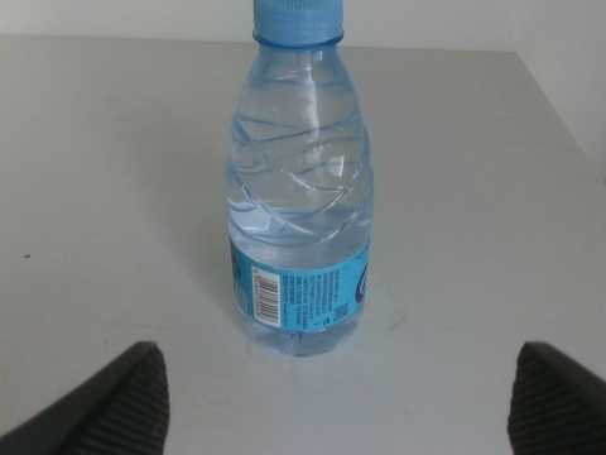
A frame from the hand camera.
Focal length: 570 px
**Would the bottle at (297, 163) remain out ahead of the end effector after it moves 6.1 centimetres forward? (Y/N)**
Y

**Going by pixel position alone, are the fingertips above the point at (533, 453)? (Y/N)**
Y

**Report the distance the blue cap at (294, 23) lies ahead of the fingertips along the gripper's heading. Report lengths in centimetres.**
10.5 centimetres

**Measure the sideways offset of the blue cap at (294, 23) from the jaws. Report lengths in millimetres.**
13 millimetres to the left

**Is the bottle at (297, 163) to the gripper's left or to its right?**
Left

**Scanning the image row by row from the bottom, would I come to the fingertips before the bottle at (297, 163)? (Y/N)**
Y

